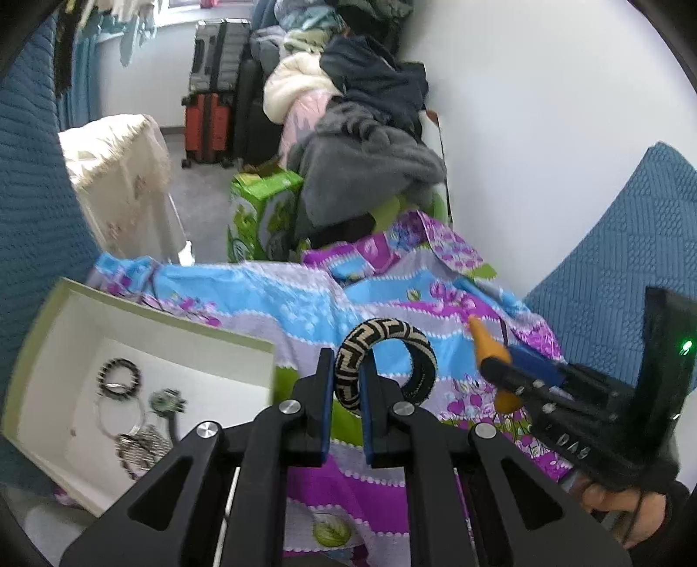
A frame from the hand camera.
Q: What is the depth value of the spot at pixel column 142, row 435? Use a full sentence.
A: Seen from the camera, the spot at pixel column 142, row 435 lies at a depth of 18 cm.
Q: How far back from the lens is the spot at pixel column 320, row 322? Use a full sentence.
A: The depth of the spot at pixel column 320, row 322 is 32 cm.
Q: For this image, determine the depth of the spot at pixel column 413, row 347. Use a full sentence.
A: The spot at pixel column 413, row 347 is at a depth of 12 cm.
